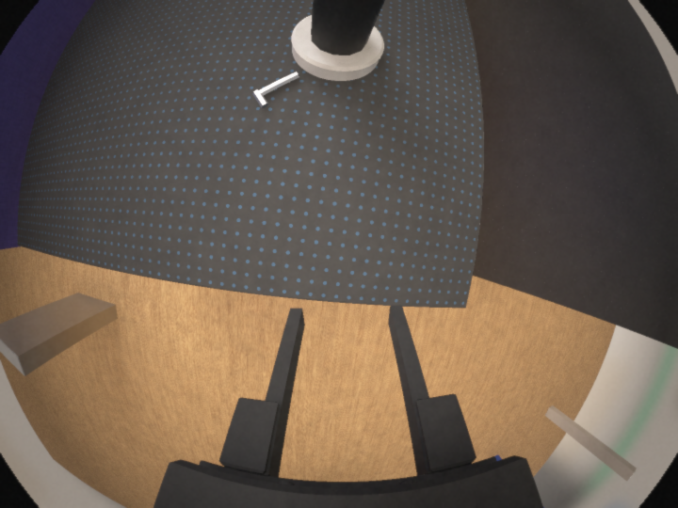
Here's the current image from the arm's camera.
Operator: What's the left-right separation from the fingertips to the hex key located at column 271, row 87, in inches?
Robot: left: 2.6 inches
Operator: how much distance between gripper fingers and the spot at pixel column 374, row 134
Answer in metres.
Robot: 0.159 metres
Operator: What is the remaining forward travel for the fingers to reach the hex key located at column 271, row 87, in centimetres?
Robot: 10.6 centimetres
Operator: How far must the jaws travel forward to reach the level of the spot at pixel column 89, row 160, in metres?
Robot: 0.066 metres
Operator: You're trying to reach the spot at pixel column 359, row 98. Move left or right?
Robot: right
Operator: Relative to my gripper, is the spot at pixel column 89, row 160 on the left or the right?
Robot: left
